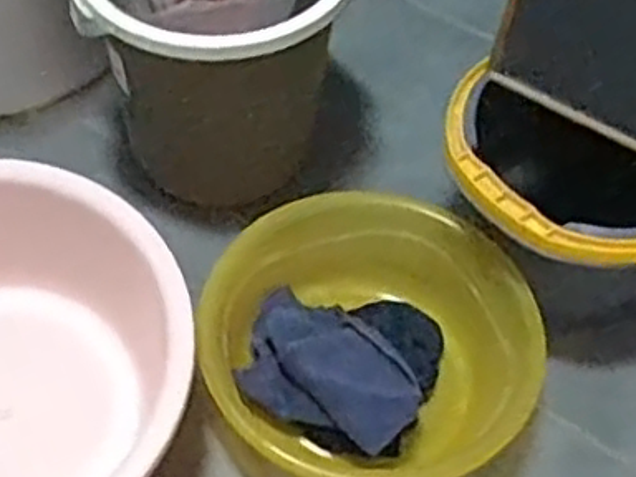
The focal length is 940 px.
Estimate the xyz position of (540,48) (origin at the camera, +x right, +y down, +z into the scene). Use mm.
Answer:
(175, -150, 797)

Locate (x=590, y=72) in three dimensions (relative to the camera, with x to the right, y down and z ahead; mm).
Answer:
(210, -129, 786)

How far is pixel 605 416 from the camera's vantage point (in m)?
0.901

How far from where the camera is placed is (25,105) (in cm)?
105.6

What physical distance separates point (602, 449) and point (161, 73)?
1.817 feet

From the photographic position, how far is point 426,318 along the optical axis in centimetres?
91.8

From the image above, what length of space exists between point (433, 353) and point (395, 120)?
32.1 cm

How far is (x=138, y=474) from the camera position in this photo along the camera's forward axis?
2.356 feet

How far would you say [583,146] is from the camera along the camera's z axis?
822 mm

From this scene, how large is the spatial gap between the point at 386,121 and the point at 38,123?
0.399 metres

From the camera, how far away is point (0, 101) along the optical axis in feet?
3.422

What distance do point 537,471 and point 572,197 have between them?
0.798 ft

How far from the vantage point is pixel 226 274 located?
85.6 cm

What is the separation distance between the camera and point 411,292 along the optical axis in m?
0.925

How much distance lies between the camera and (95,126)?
3.512 feet

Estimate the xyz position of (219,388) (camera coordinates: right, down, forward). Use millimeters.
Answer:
(-85, 128, 797)

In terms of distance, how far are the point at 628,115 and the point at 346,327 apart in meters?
0.297
